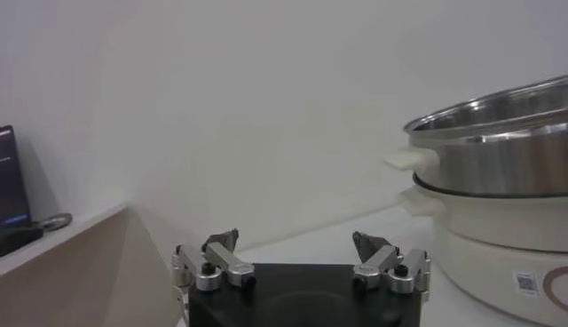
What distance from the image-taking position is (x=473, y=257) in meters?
0.339

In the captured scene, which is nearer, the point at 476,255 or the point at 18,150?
the point at 476,255

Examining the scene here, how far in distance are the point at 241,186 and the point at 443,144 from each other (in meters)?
0.495

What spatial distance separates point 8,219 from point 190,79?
54.8 centimetres

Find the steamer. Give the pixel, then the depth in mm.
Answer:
[497,151], 274 mm

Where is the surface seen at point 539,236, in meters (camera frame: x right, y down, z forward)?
(0.240, 0.068, 0.274)

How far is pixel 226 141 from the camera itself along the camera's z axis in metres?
0.702

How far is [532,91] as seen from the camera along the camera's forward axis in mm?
443

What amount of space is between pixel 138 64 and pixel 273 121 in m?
0.346

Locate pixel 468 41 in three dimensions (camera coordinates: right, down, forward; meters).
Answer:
(0.400, -0.269, 0.633)

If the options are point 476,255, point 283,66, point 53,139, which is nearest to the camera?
point 476,255

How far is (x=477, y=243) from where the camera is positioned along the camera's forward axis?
327 mm

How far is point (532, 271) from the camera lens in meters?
0.286

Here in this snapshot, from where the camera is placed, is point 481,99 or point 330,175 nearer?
point 481,99

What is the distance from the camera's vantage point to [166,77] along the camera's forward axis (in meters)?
0.683

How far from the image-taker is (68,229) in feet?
1.834

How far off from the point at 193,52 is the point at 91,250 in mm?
576

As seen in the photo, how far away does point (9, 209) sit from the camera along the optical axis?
2.272 ft
